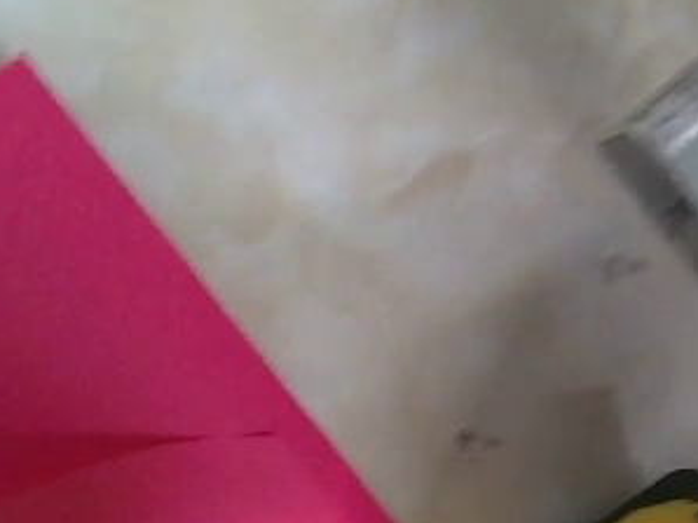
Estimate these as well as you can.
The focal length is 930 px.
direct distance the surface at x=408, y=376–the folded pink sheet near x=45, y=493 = 6cm.
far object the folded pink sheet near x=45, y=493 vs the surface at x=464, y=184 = The surface at x=464, y=184.
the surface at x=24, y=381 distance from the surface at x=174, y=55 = 5cm.
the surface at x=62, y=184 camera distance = 13cm.
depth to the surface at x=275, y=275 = 14cm.
